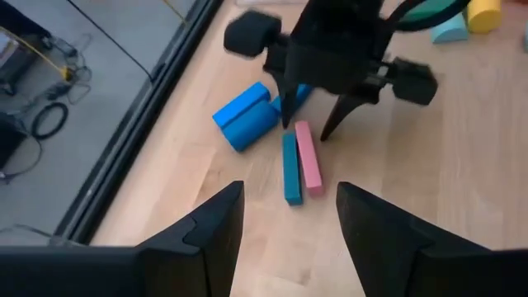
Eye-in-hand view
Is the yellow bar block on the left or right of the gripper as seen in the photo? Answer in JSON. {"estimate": "right"}
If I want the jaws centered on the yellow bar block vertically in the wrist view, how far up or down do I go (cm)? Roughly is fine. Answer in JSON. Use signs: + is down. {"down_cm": -9}
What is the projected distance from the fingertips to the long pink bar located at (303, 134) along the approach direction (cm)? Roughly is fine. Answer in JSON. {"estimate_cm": 17}
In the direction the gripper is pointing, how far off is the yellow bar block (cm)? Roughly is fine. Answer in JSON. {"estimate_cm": 22}
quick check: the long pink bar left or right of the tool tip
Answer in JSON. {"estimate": "right"}
